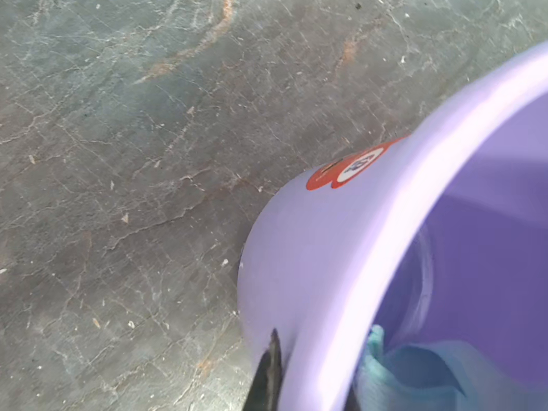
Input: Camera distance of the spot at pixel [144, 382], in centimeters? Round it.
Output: 25 cm
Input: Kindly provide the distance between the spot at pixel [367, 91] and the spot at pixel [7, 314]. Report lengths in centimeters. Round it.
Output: 31 cm
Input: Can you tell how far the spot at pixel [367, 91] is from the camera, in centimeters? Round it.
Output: 31 cm
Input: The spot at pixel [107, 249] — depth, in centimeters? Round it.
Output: 25 cm
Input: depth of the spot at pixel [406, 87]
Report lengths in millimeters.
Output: 317 mm
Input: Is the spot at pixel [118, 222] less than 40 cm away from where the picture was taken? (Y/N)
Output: Y
